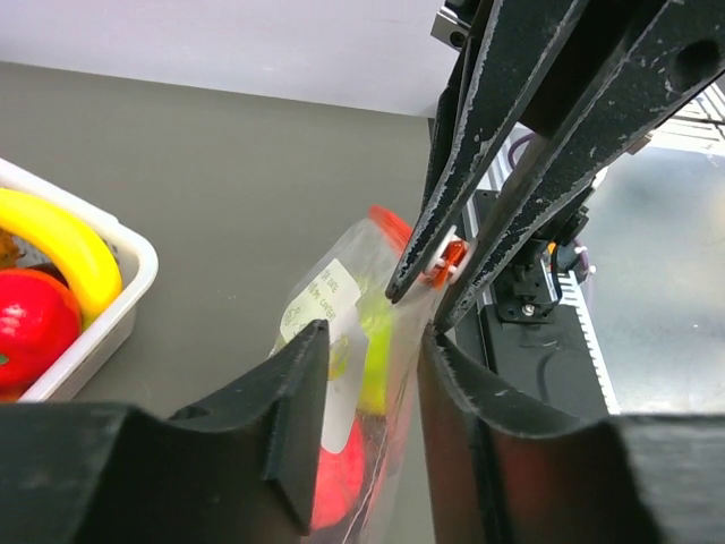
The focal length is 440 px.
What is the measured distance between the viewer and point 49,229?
335 millimetres

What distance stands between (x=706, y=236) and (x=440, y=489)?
73.2 centimetres

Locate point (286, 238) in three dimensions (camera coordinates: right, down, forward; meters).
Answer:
(-0.095, -0.040, 0.514)

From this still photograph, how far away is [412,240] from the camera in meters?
0.117

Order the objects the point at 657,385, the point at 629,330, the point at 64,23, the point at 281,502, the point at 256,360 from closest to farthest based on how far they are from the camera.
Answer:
the point at 281,502 → the point at 256,360 → the point at 657,385 → the point at 629,330 → the point at 64,23

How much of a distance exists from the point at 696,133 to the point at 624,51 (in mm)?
906

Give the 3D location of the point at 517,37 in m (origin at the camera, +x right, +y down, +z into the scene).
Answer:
(0.032, -0.050, 0.093)

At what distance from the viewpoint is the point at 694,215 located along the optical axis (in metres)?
0.663

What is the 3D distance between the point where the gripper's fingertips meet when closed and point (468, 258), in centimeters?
4.8

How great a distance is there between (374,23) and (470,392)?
654mm

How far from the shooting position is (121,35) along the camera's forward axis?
628mm

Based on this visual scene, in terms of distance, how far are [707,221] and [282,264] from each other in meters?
0.633

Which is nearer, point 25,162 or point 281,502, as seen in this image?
point 281,502

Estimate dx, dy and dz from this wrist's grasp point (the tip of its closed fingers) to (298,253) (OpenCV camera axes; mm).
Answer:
(-81, -41, 356)

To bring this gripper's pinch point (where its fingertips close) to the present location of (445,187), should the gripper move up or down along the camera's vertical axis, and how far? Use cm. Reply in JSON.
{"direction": "up", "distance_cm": 4.0}

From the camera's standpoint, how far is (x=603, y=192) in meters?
0.658

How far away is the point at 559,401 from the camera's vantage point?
45.3 centimetres

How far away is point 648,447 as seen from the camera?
0.032 metres

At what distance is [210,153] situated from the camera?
0.568m

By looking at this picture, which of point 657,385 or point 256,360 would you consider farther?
point 657,385

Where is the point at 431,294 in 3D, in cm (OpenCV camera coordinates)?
(1.8, 0.6, 12.5)

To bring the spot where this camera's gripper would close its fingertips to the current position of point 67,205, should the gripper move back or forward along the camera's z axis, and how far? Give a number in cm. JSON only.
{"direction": "forward", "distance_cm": 21.1}

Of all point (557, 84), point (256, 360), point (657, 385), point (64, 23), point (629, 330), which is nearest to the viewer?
point (557, 84)

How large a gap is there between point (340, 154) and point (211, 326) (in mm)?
299

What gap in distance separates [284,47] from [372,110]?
0.513 feet

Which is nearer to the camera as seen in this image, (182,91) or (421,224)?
(421,224)

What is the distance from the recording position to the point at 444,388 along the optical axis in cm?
8.9
